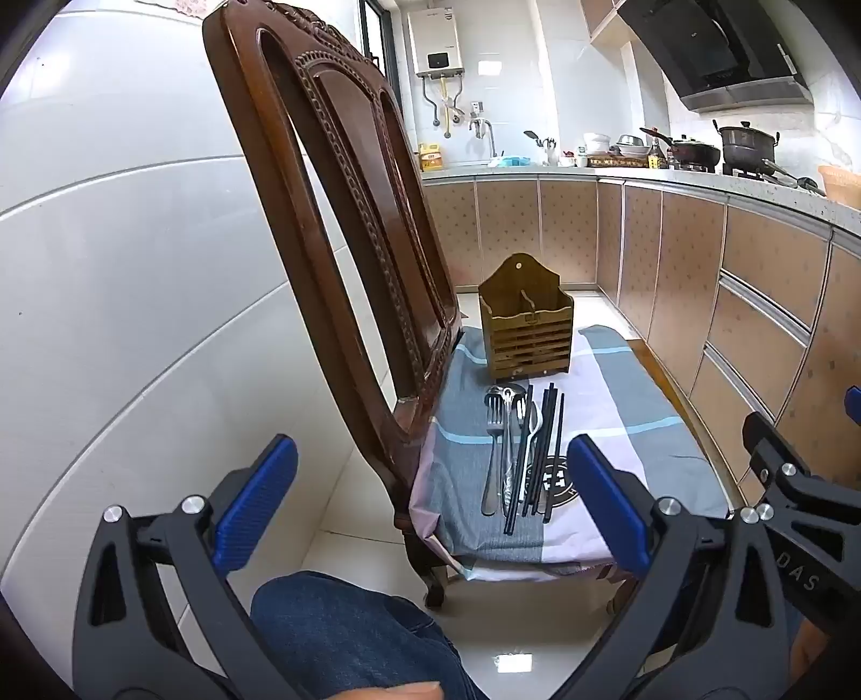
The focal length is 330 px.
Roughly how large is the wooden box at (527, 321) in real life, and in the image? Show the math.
Actual size ≈ 20.2 cm
Opposite edges: (520, 253), (534, 374)
Apparent size = sqrt((534 - 520)^2 + (374 - 253)^2) = 122 px
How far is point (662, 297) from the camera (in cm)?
108.2
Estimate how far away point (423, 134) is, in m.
2.087
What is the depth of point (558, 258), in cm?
190.5
